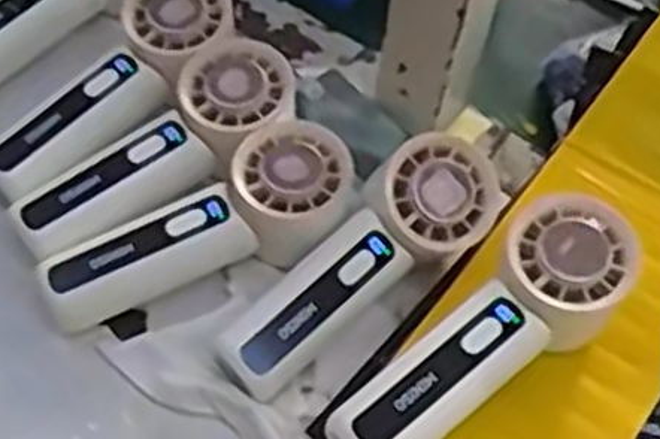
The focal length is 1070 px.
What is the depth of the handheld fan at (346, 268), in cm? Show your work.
Edge pixels: (244, 390), (482, 152)
Physical size ≈ 15.8 cm
Apparent size = √((482 - 244)² + (390 - 152)²) = 337 px
Distance from the camera = focal length × physical size / apparent size = 1070 × 15.8 / 337 = 50.2 cm
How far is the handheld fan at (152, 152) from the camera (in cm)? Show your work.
Edge pixels: (31, 255), (280, 55)
Physical size ≈ 15.8 cm
Apparent size = √((280 - 31)² + (255 - 55)²) = 319 px
Distance from the camera = focal length × physical size / apparent size = 1070 × 15.8 / 319 = 53.0 cm
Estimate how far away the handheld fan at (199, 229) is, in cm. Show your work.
Edge pixels: (58, 325), (347, 147)
Physical size ≈ 16.2 cm
Apparent size = √((347 - 58)² + (325 - 147)²) = 339 px
Distance from the camera = focal length × physical size / apparent size = 1070 × 16.2 / 339 = 51.1 cm
